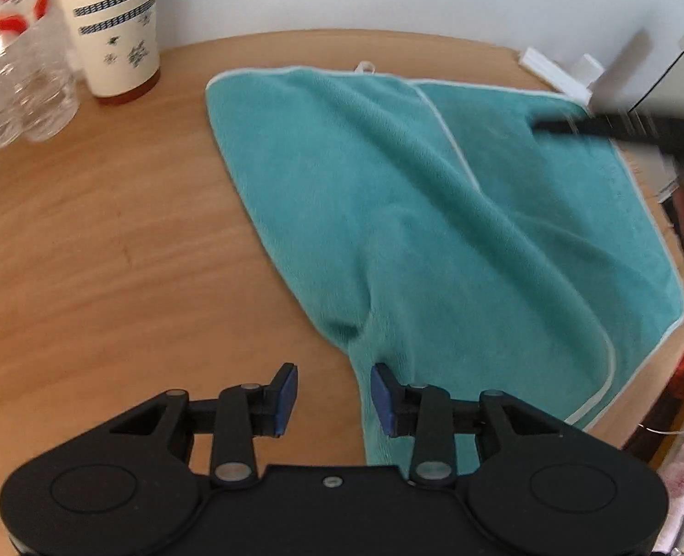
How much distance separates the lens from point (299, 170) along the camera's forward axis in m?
0.22

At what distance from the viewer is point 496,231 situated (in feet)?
0.72

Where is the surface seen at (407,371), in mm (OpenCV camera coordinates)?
(35, 49, 176)

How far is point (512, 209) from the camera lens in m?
0.25

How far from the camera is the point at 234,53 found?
27.2 cm

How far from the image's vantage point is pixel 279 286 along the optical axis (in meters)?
0.20

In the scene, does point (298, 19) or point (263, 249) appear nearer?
point (263, 249)

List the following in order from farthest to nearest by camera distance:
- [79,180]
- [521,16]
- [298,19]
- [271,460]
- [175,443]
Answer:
[521,16] > [298,19] > [79,180] > [271,460] > [175,443]

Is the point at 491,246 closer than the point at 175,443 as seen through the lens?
No

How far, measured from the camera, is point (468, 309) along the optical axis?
206mm

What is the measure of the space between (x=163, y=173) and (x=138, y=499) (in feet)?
0.75

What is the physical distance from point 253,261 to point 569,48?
24.47 inches

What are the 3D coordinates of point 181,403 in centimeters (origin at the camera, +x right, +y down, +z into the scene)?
(-4.4, 3.4, 8.2)

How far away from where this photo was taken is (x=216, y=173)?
0.22 metres

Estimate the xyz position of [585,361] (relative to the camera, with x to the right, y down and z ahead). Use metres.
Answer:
(0.187, 0.064, 0.209)

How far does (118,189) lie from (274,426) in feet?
0.69

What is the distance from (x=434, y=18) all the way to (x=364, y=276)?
1.091ft

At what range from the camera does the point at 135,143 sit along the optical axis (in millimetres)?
221

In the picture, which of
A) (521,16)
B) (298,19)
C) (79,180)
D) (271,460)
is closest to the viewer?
(271,460)

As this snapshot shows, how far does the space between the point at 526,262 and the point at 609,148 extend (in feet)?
1.17

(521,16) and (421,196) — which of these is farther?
(521,16)

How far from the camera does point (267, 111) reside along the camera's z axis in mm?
236

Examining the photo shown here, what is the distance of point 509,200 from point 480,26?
10.70 inches
